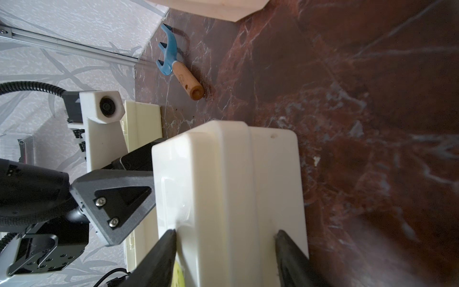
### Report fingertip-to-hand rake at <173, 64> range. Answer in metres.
0.252 metres.

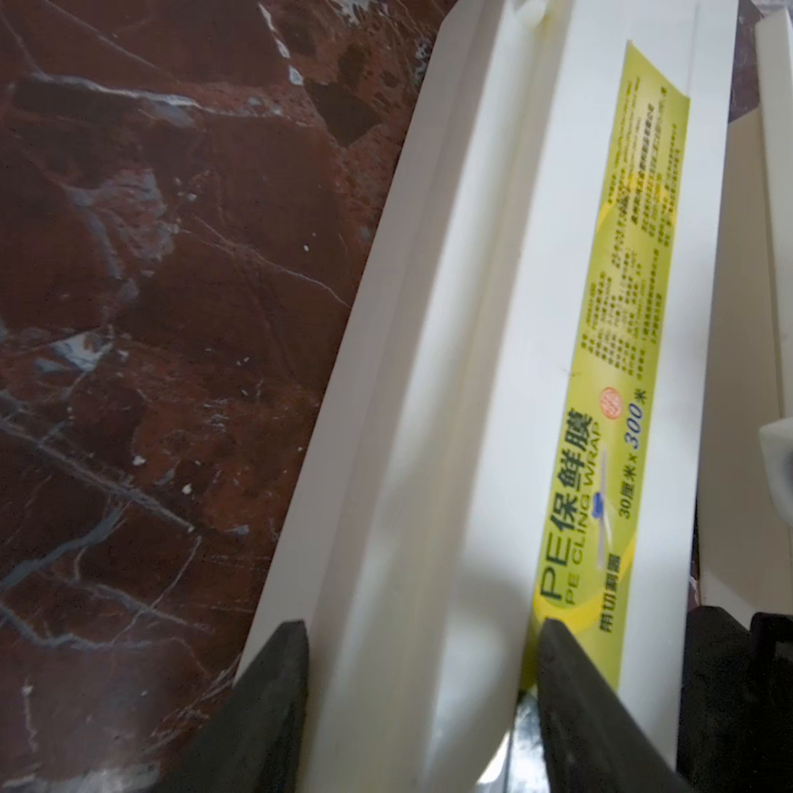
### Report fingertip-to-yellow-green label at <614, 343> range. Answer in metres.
0.083 metres.

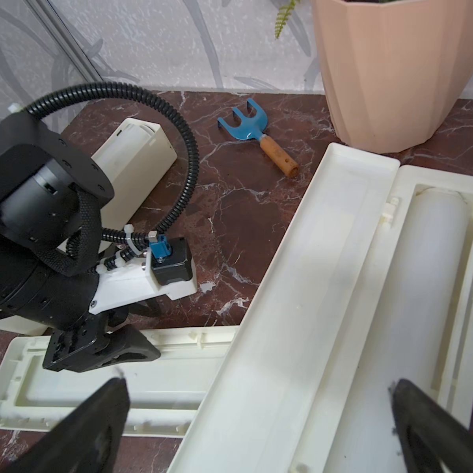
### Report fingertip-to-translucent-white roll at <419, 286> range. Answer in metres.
0.193 metres.

